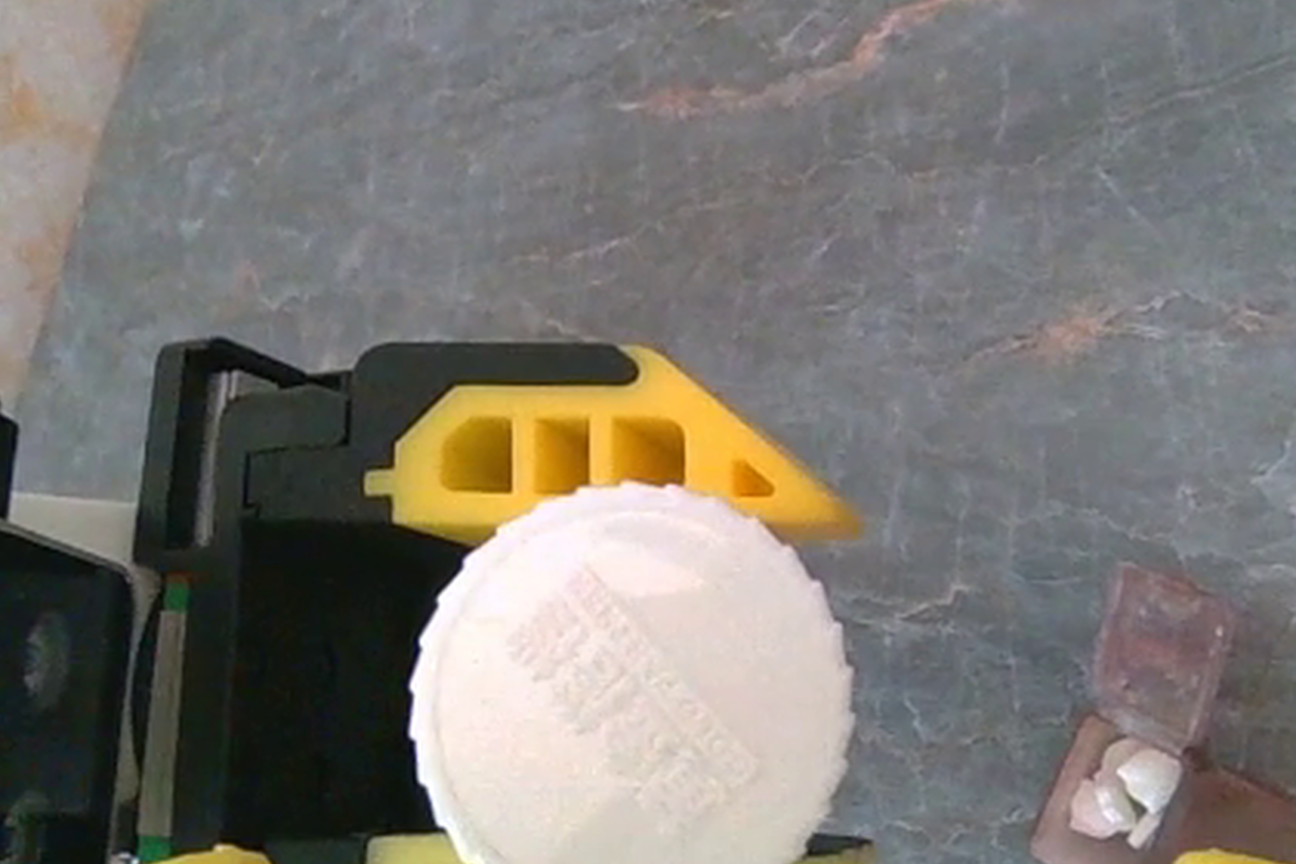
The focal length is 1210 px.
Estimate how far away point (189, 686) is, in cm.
16.5
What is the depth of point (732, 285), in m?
0.381
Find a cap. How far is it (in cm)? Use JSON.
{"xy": [631, 683], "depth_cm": 11.1}
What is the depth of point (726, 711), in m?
0.111
